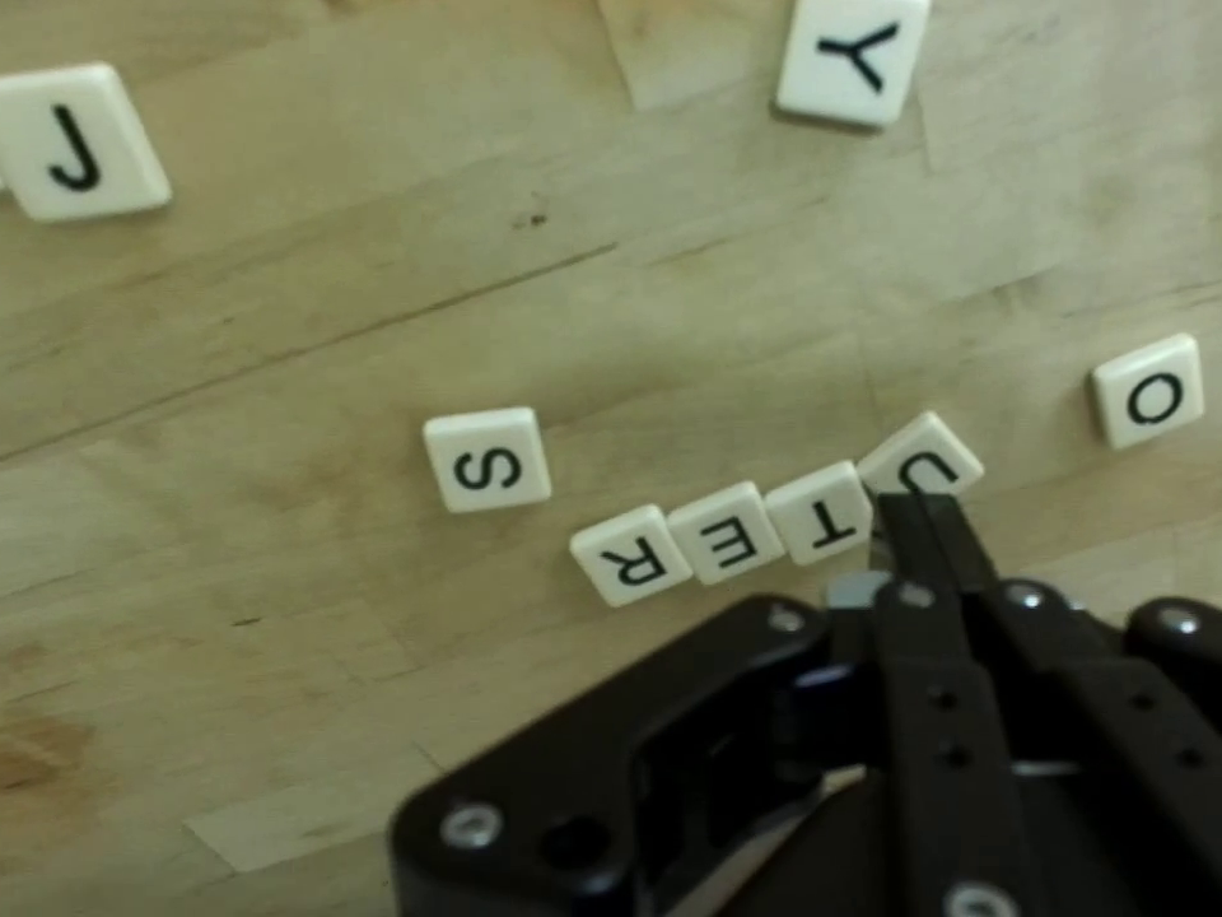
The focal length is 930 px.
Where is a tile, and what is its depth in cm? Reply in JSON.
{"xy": [52, 116], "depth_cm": 12.3}
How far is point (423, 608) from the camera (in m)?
0.187
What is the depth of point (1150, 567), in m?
0.209
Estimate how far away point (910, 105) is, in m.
0.142
